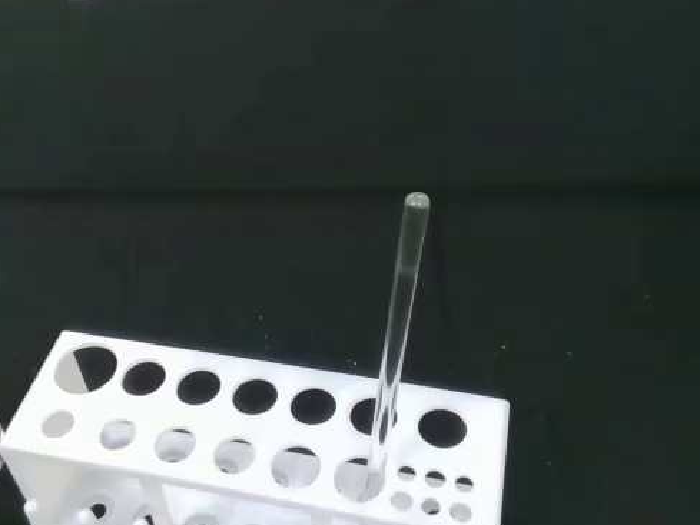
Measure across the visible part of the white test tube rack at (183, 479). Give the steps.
Actual size ~ 22.8 cm
Opposite edges: (3, 444), (506, 444)
Size in the image = 506 - 3 = 503 px
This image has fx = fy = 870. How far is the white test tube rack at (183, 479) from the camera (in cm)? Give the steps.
Distance = focal length * actual size / size in the image = 870 * 22.8 / 503 = 39.4 cm
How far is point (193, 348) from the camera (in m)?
0.551
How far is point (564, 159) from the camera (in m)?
0.657
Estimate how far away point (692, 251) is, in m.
0.580
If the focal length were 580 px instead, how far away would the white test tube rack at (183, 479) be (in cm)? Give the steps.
Distance = focal length * actual size / size in the image = 580 * 22.8 / 503 = 26.3 cm
